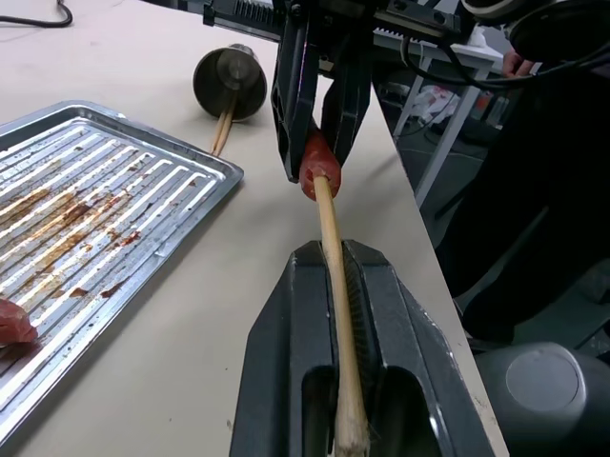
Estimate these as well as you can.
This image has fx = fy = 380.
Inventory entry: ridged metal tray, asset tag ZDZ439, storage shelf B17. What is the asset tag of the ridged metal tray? The asset tag of the ridged metal tray is ZDZ439.
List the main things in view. Black grippers, sausages, wooden sticks, ridged metal tray, metal cup, table, cables, person's legs
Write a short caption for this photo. Robot grippers putting a sausage on a stick
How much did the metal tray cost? Can't tell from the photo
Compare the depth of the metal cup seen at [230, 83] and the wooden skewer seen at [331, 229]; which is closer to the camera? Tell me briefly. The wooden skewer, it seems.
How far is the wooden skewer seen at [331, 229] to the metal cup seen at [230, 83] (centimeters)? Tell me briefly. Approximately 27 cm.
